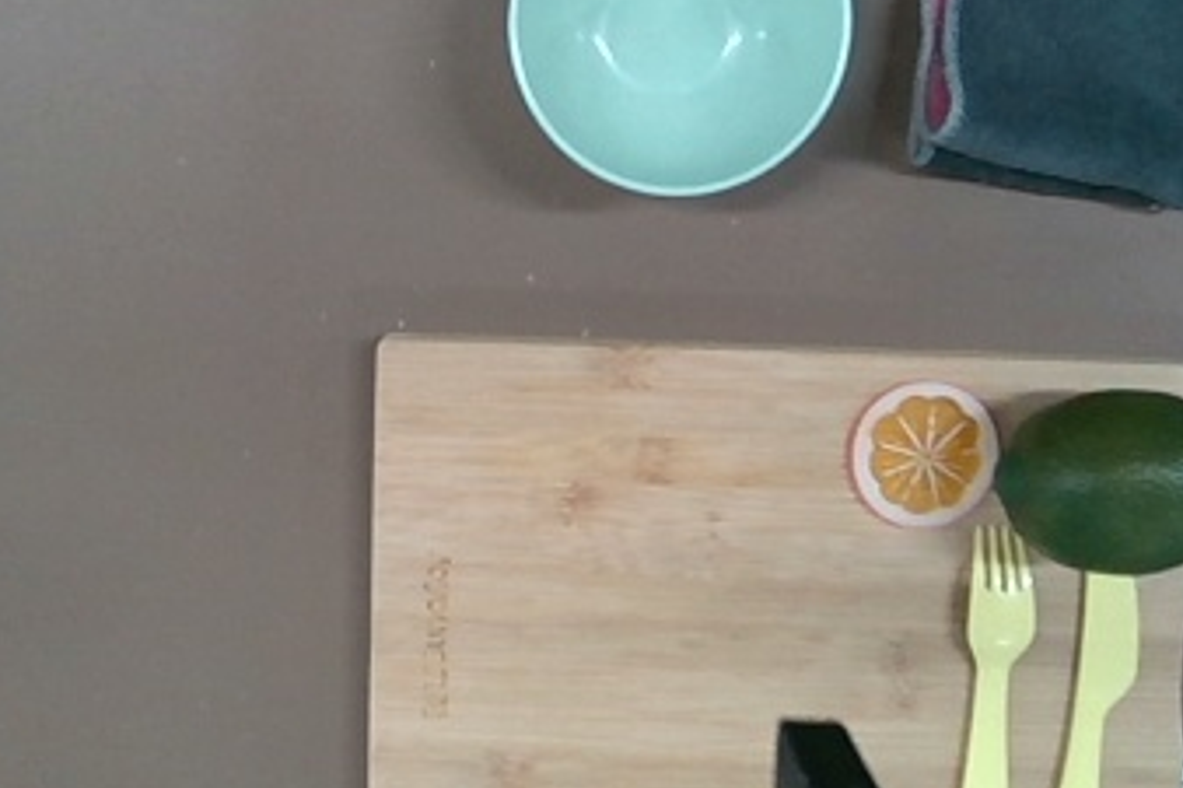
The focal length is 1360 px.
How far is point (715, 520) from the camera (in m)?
0.53
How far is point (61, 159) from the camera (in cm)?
54.2
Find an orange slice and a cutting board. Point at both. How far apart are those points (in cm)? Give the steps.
Orange slice: pixel (925, 443), depth ≈ 52.3 cm
Cutting board: pixel (635, 569), depth ≈ 53.7 cm
Difference in the image plane ≈ 12.2 cm
Depth difference = 53.7 - 52.3 = 1.4 cm
Straight-line distance = sqrt(difference in the image plane^2 + depth difference^2) = sqrt(12.2^2 + 1.4^2) = 12.3 cm
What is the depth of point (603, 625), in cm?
54.0
